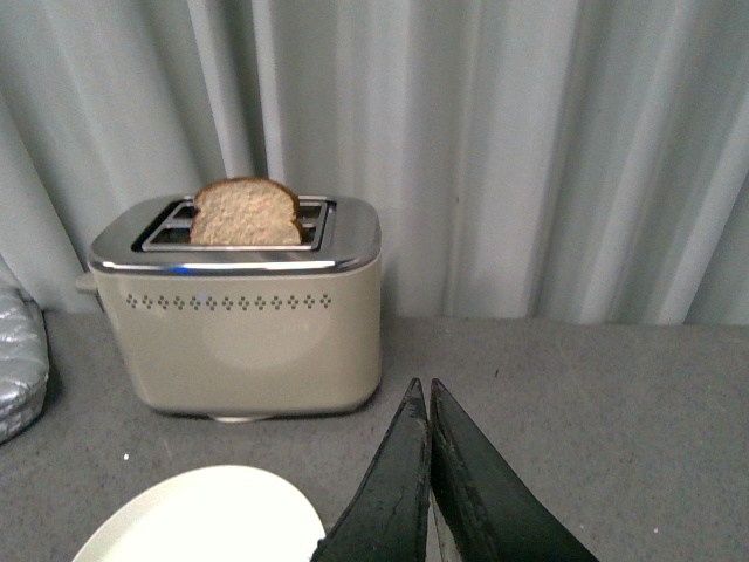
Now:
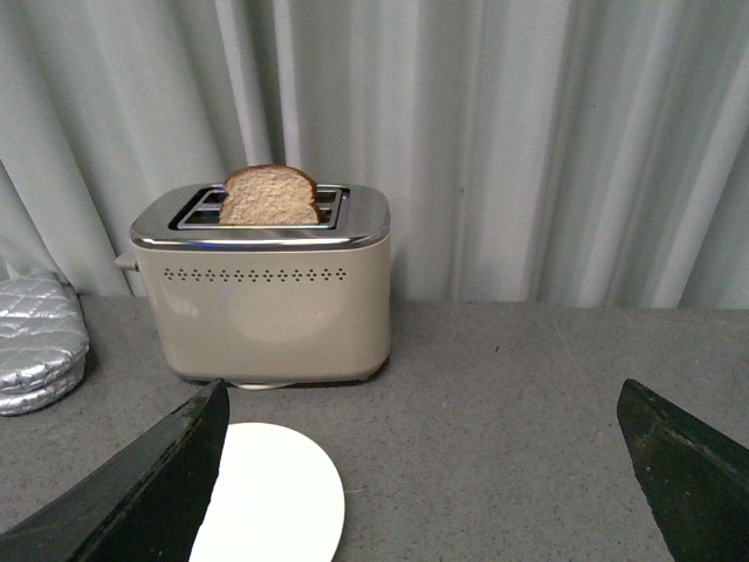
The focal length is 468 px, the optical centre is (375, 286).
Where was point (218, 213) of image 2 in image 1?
[189, 231]
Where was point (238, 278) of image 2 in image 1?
[210, 305]
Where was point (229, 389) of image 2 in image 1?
[205, 422]
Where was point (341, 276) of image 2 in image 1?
[325, 304]
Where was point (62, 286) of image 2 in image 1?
[24, 303]
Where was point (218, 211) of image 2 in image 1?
[189, 228]
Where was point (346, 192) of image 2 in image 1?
[333, 205]
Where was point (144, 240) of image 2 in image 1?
[104, 264]
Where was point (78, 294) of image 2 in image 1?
[43, 311]
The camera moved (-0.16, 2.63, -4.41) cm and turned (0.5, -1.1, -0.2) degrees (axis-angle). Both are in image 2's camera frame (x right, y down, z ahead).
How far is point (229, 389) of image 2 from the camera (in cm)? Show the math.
In image 1: (205, 422)
Lens distortion: small
Corrected for the turn = (205, 422) rotated by (-0.5, 1.1, 0.2) degrees = (214, 425)
Parallax in y = 425 − 389 = 36 px
Pixels from centre = 425 − 286 = 139 px
Depth = (focal length × move down − pixels from centre × move ahead) ÷ parallax = (468 × 2.63 − 139 × (-4.41)) ÷ 36 = (1230.84 − (-612.99)) ÷ 36 = 1843.83 ÷ 36 = 51.2 cm
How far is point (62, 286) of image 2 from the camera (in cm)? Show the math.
In image 1: (24, 303)
Lens distortion: small
Corrected for the turn = (24, 303) rotated by (-0.5, 1.1, 0.2) degrees = (38, 306)
Parallax in x = 38 − 62 = -24 px
Pixels from centre = 38 − 375 = -337 px
Depth = (focal length × move right − pixels from centre × move ahead) ÷ parallax = (468 × (-0.16) − (-337) × (-4.41)) ÷ (-24) = (-74.88 − 1486.17) ÷ (-24) = -1561.05 ÷ (-24) = 65.0 cm
